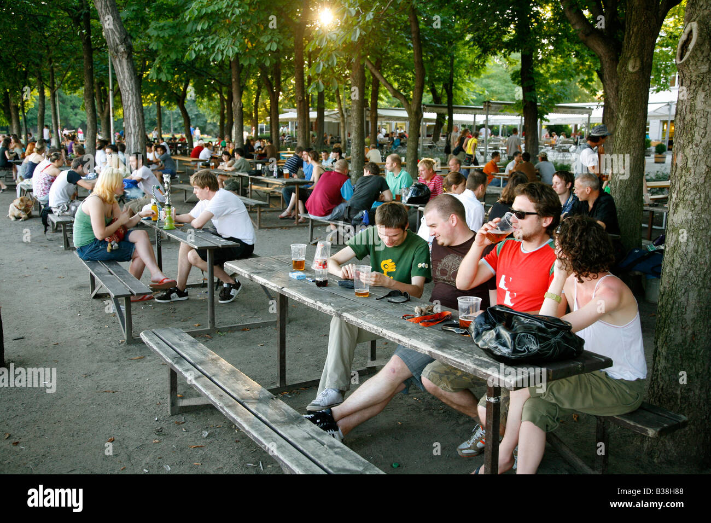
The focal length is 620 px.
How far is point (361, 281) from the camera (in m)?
3.732
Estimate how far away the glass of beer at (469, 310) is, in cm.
303.9
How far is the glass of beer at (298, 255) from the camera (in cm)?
445.3
